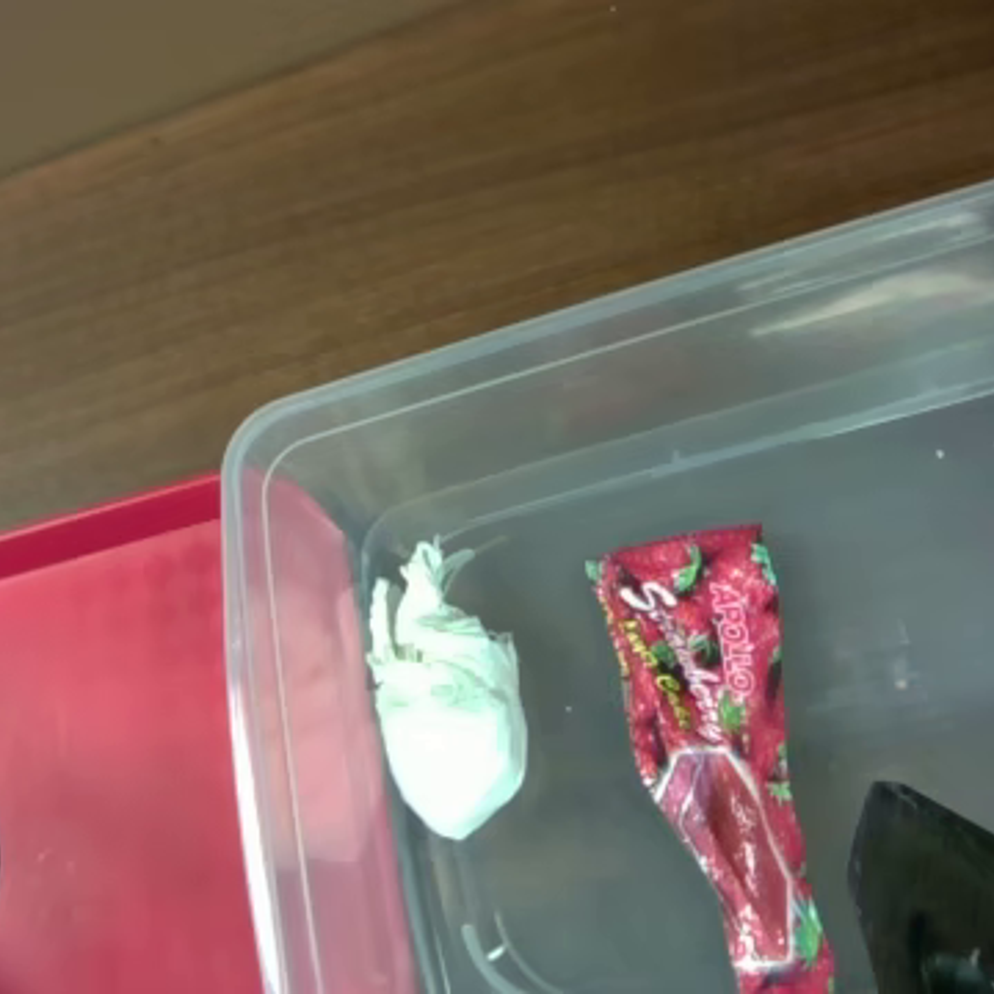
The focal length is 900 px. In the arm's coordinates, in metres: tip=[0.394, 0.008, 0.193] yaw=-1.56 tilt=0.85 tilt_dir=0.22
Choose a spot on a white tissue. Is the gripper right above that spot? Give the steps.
White tissue: at (440, 661)
Going straight down, the gripper lands at: (573, 853)
Error right in the picture ≈ -0.035 m
Error up in the picture ≈ 0.054 m
Picture right, in the arm's axes = (cos(yaw), sin(yaw)) = (cos(-1.56), sin(-1.56)) = (0.011, -1.000)
Picture up, in the arm's axes = (-sin(yaw), cos(yaw)) = (1.000, 0.011)
Move = error right · picture right + error up · picture up = -0.035 · (0.011, -1.000) + 0.054 · (1.000, 0.011) = (0.054, 0.036) m
Goal = tip + move = (0.394, 0.008) + (0.054, 0.036) = (0.448, 0.044) m
Length of the move = √(0.054² + 0.036²) = 0.065 m
Lined up (within 0.02 m)? 0.065 ≥ 0.02, so no
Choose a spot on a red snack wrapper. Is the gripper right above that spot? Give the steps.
Red snack wrapper: at (686, 589)
Going straight down, the gripper lands at: (573, 853)
Error right in the picture ≈ 0.040 m
Error up in the picture ≈ 0.078 m
Picture right, in the arm's axes = (cos(yaw), sin(yaw)) = (cos(-1.56), sin(-1.56)) = (0.011, -1.000)
Picture up, in the arm's axes = (-sin(yaw), cos(yaw)) = (1.000, 0.011)
Move = error right · picture right + error up · picture up = 0.040 · (0.011, -1.000) + 0.078 · (1.000, 0.011) = (0.078, -0.039) m
Goal = tip + move = (0.394, 0.008) + (0.078, -0.039) = (0.472, -0.031) m
Length of the move = √(0.078² + (-0.039)²) = 0.087 m
Lined up (within 0.02 m)? 0.087 ≥ 0.02, so no
